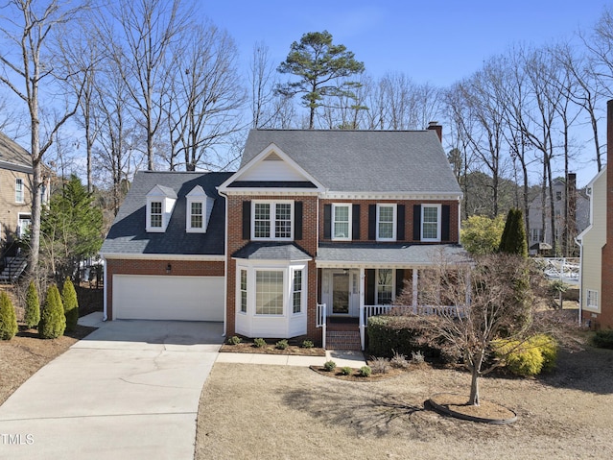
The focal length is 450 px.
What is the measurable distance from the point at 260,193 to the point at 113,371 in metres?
7.75

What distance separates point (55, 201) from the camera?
24.1 metres

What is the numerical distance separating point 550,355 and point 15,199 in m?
31.0

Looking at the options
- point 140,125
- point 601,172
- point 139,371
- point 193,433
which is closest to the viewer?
point 193,433

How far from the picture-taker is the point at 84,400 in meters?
10.6

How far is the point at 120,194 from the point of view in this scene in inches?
1433

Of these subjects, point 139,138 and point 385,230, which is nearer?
point 385,230

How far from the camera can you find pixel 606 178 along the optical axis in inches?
769

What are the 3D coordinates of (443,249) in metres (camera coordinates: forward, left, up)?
(17.72, -5.41, -0.76)

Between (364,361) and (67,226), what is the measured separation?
16.4 metres

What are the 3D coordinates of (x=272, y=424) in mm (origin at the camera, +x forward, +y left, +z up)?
(9562, 714, -4144)

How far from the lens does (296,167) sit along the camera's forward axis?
16.9 m

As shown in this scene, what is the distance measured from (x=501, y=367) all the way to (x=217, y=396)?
8940 mm

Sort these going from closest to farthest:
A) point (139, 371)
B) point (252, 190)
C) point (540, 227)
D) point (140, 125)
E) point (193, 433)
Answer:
point (193, 433), point (139, 371), point (252, 190), point (140, 125), point (540, 227)

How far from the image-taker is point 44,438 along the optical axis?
8706 mm

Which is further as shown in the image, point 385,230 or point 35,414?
point 385,230

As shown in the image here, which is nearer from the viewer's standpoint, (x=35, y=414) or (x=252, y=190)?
(x=35, y=414)

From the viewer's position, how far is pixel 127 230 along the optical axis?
20133 millimetres

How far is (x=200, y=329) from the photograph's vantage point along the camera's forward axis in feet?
59.7

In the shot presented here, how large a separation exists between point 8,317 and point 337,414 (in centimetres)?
1088

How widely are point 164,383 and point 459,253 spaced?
11760 millimetres

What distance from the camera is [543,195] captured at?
119 ft

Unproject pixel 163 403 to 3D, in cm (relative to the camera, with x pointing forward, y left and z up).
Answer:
(1066, 339, -412)
